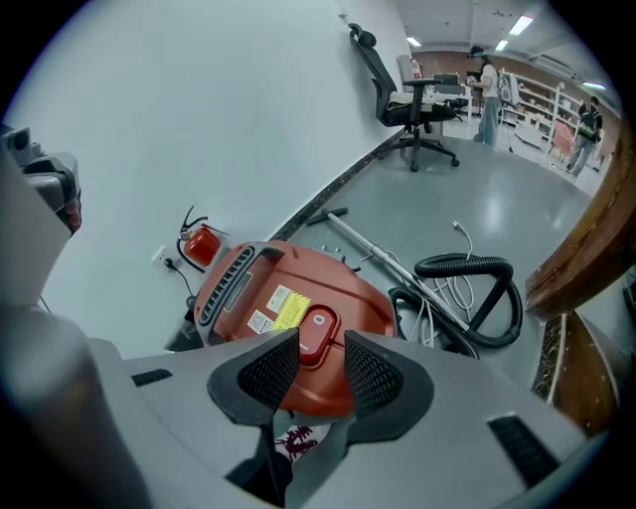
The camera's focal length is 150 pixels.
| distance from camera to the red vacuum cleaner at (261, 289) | 18cm |
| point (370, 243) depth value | 61cm |
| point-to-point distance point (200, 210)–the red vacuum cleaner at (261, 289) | 58cm |
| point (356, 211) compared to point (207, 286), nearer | point (207, 286) |
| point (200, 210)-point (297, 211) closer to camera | point (200, 210) |
